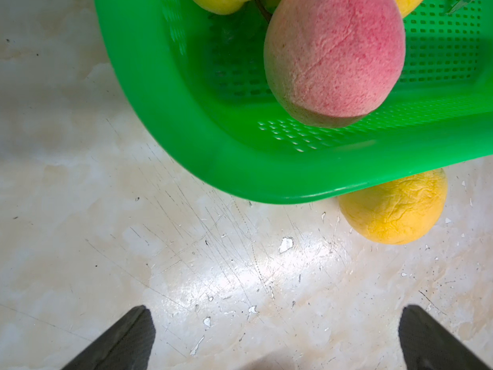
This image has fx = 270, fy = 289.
Query: The peach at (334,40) lands on which side, left or right, if the image is flipped top-to-bottom?
Result: right
Query: If this photo were printed on thin paper and viewed from the printed side, on which side would the peach be: left or right?
Result: right
